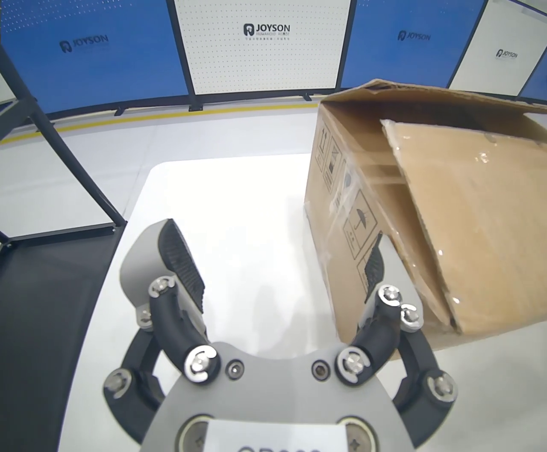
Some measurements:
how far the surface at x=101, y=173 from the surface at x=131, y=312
1.62 m.

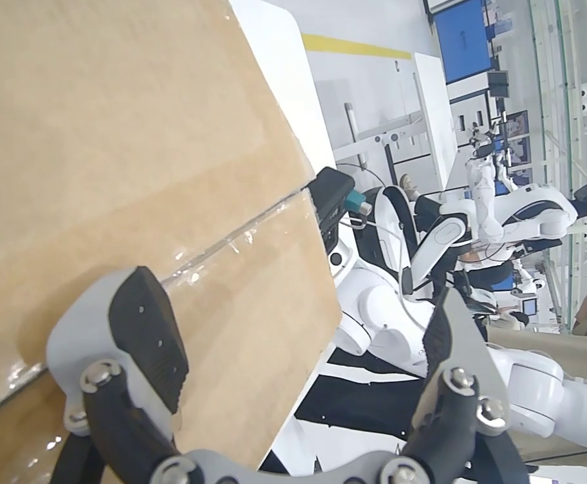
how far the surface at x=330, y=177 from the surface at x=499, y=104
6.07 m.

